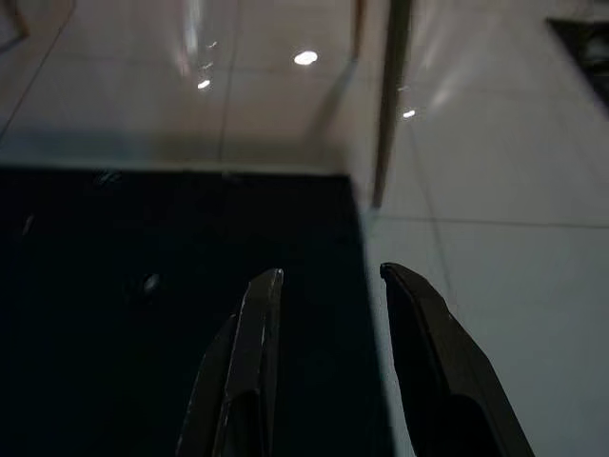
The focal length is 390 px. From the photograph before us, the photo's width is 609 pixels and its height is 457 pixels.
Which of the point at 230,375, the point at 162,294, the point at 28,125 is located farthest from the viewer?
the point at 28,125

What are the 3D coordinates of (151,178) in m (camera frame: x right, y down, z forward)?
(-0.373, -0.107, 0.927)

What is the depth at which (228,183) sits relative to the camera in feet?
3.08

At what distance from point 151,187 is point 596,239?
3.563ft

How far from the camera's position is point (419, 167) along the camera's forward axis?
1.03 meters

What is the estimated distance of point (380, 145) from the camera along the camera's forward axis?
0.81 metres

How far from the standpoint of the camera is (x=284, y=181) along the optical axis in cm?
95.2

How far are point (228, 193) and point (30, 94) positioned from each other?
66.5cm

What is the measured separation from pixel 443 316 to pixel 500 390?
0.058 ft

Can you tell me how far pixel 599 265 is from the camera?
0.90 meters

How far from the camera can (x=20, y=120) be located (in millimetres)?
1005

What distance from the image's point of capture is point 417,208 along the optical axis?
0.95 m

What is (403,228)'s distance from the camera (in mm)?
917

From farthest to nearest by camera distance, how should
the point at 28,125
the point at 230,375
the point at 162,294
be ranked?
1. the point at 28,125
2. the point at 162,294
3. the point at 230,375

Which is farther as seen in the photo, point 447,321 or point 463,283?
point 463,283

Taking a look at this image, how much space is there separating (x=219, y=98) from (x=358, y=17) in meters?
0.47

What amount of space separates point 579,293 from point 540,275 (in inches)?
3.45

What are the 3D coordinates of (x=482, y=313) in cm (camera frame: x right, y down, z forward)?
(37.8, 19.4, 81.5)

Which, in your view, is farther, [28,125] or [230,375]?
[28,125]

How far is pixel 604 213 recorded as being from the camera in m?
0.98

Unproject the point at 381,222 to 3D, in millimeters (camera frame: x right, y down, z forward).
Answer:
(181, -1, 920)

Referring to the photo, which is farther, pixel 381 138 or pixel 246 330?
pixel 381 138

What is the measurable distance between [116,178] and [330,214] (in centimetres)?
52.1
